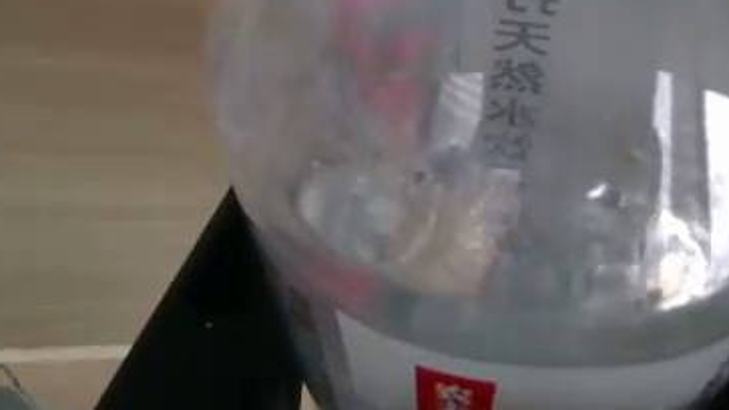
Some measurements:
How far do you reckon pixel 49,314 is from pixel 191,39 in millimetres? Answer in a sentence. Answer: From pixel 49,314 to pixel 191,39 it is 277 mm.
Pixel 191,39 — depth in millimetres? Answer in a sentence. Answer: From the viewpoint of this photo, pixel 191,39 is 631 mm away.
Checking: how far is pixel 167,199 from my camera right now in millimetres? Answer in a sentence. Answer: In camera coordinates, pixel 167,199 has a depth of 566 mm.
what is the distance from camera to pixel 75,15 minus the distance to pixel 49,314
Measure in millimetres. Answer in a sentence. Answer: Relative to the camera, pixel 75,15 is deeper than pixel 49,314 by 104 mm.
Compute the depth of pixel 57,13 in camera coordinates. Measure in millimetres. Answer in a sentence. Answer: Measured from the camera, pixel 57,13 is 604 mm away.
